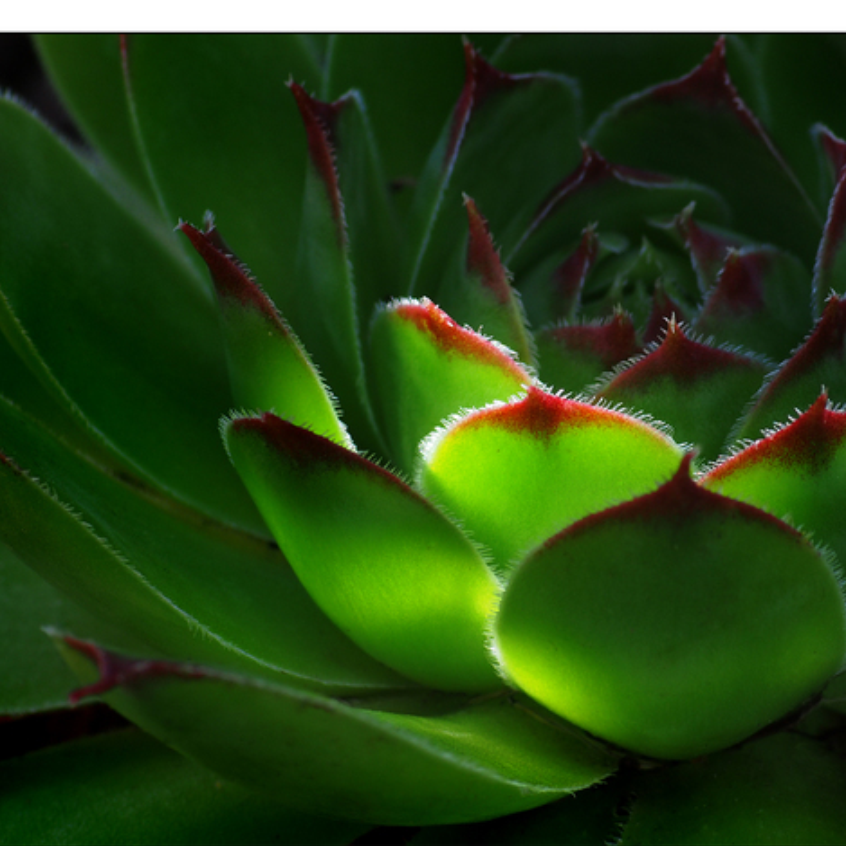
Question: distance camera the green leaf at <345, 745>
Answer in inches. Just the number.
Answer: 2.3

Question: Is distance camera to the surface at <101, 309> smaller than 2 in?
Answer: No

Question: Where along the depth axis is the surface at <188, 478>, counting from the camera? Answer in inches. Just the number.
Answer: 3.4

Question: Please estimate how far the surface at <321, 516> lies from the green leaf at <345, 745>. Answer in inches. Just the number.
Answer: 0.5

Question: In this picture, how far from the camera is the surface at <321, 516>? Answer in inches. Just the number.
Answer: 2.7

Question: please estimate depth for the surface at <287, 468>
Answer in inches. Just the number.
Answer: 2.7

